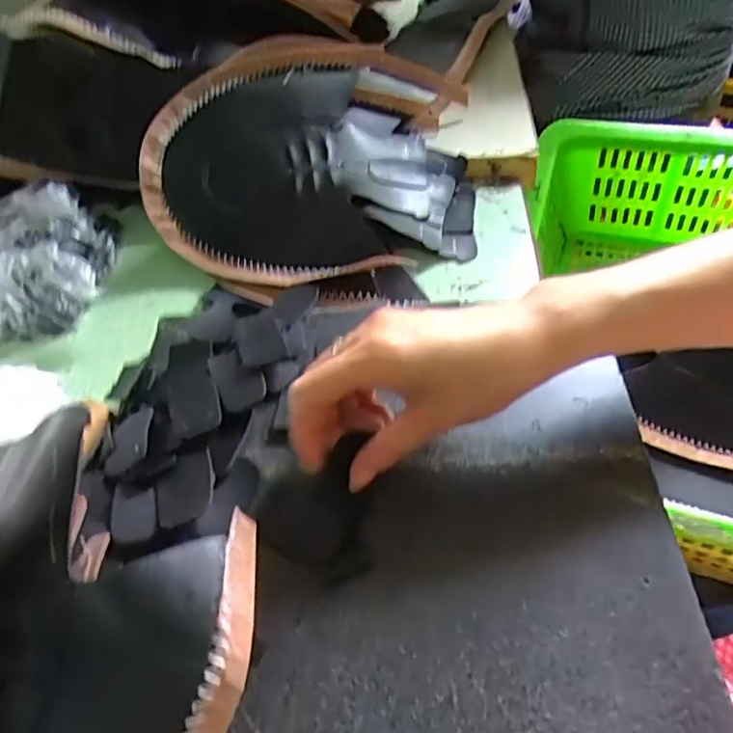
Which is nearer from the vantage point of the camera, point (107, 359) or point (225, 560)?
point (225, 560)

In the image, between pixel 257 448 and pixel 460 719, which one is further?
pixel 257 448

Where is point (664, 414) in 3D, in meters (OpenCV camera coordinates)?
(0.268, 0.043, 0.551)

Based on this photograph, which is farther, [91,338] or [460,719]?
[91,338]

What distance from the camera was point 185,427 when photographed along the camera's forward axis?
1.126ft

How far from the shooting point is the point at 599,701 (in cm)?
25.4

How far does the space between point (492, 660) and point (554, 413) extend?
0.141 meters

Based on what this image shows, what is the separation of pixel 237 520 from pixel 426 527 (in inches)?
3.77

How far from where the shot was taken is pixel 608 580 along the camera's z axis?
287 mm

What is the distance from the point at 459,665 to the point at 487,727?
2.6 centimetres

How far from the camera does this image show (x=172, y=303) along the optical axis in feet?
1.544

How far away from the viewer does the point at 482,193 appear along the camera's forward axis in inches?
20.80

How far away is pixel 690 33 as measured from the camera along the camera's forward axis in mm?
799

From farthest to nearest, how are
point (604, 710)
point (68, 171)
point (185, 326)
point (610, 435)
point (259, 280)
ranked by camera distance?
point (68, 171)
point (259, 280)
point (185, 326)
point (610, 435)
point (604, 710)

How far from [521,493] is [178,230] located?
33.2cm

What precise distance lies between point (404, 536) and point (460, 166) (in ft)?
1.157

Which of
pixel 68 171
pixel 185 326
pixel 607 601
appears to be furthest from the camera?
pixel 68 171

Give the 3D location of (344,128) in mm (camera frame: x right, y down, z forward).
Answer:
(-19, -205, 527)

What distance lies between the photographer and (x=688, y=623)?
0.273 m

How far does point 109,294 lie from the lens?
485 millimetres

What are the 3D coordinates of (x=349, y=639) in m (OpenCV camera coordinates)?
(-0.008, 0.124, 0.277)

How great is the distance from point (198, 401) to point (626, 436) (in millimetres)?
247

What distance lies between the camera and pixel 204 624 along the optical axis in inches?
9.77
